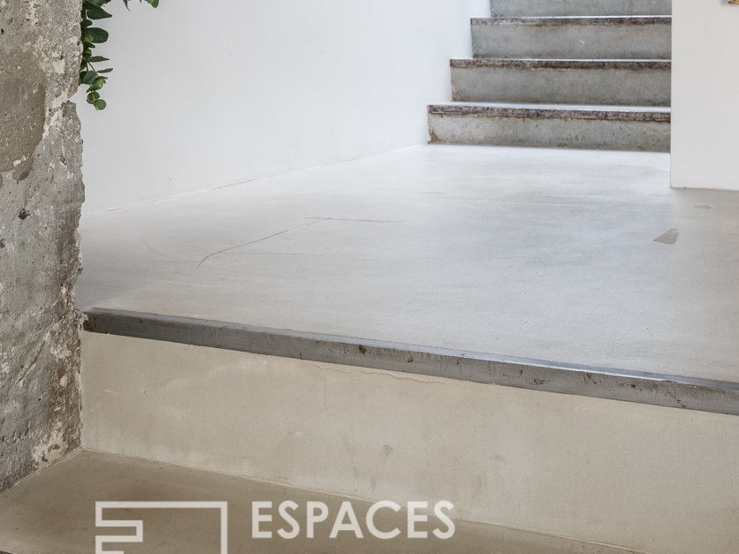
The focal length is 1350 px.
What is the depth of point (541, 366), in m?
2.043
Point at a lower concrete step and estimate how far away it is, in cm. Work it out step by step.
Position in the image: (549, 126)
Endpoints: (427, 123), (667, 129)
Size in pixels = √((667 − 427)² + (129 − 123)²) = 240 px
Actual size ≈ 85.9 cm
Distance from the camera = focal length × actual size / size in pixels = 1350 × 85.9 / 240 = 483.2 cm
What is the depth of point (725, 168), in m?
3.649
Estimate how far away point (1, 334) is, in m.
2.167
